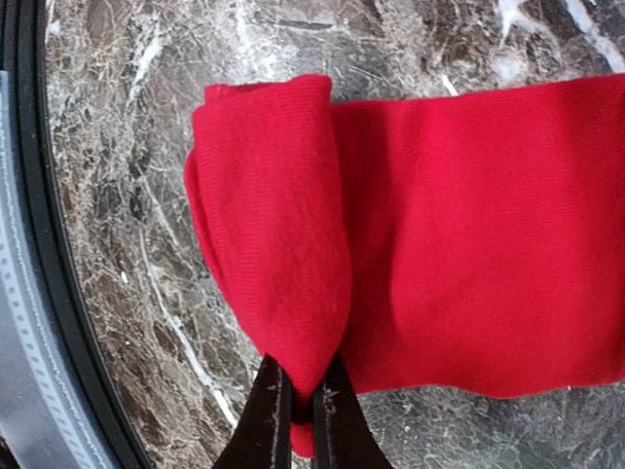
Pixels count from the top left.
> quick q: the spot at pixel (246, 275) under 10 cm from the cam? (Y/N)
Y.
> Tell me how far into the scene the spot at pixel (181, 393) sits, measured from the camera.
The spot at pixel (181, 393) sits 13.6 cm from the camera.
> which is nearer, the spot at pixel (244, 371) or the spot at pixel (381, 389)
Between the spot at pixel (381, 389) and the spot at pixel (244, 371), the nearer to the camera turns out to be the spot at pixel (381, 389).
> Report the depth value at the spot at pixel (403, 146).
From the viewpoint of this photo, the spot at pixel (403, 146) is 7.9 cm away.
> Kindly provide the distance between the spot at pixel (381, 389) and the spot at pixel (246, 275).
The actual distance between the spot at pixel (381, 389) and the spot at pixel (246, 275) is close to 5.5 cm.
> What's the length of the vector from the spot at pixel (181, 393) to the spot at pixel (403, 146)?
The actual distance between the spot at pixel (181, 393) and the spot at pixel (403, 146) is close to 13.3 cm.
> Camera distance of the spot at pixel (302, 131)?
The spot at pixel (302, 131) sits 6.5 cm from the camera.
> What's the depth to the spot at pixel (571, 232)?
Looking through the camera, the spot at pixel (571, 232) is about 6.6 cm away.
